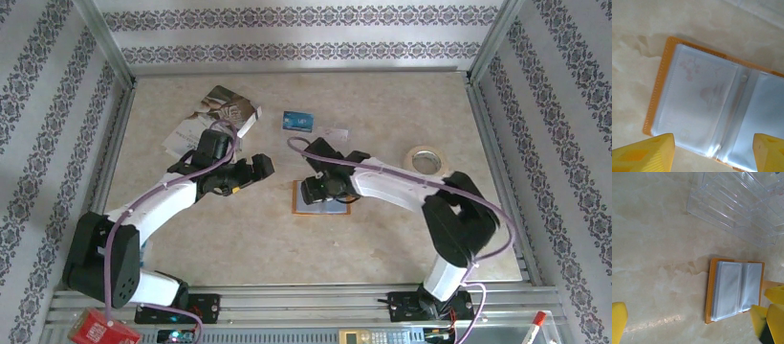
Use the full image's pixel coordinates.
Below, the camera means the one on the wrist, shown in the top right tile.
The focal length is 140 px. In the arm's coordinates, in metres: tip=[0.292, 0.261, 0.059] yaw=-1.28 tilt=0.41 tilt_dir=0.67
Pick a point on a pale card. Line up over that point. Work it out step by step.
Pale card: pixel (697, 104)
Spot straight below the gripper: (720, 122)
Error right in the picture ~ -0.021 m
Error up in the picture ~ 0.018 m
Picture right, in the arm's axes = (cos(yaw), sin(yaw)) = (cos(-1.28), sin(-1.28)) = (0.287, -0.958)
Picture up, in the arm's axes = (-sin(yaw), cos(yaw)) = (0.958, 0.287)
Move = error right * picture right + error up * picture up = -0.021 * (0.287, -0.958) + 0.018 * (0.958, 0.287) = (0.011, 0.025) m
Goal = tip + move = (0.292, 0.261) + (0.011, 0.025) = (0.303, 0.286) m
Length of the move = sqrt(0.011**2 + 0.025**2) = 0.027 m
Lined up before the move (within 0.02 m)? 0.027 >= 0.02, so no
